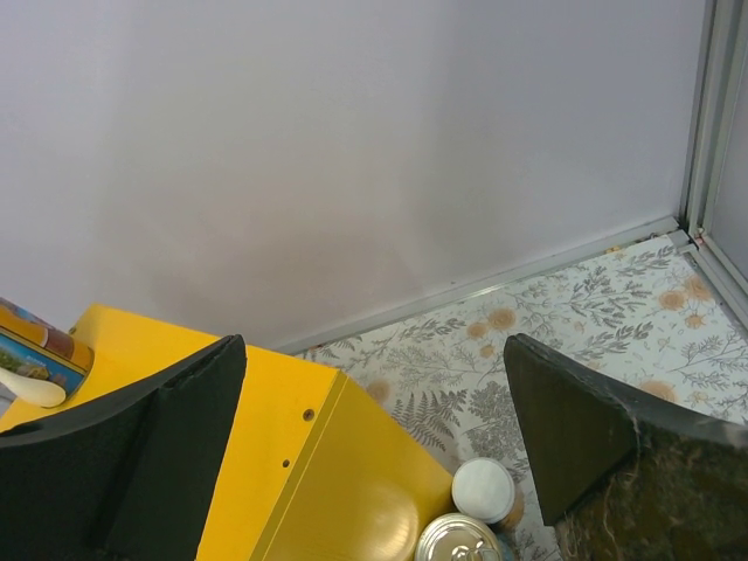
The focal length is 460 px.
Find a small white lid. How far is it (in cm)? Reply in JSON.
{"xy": [484, 491], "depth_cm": 48.1}
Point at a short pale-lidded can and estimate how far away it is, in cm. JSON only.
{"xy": [456, 537], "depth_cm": 44.0}
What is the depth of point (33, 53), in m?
0.433
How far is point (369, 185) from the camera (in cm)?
58.5
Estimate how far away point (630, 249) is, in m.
0.659
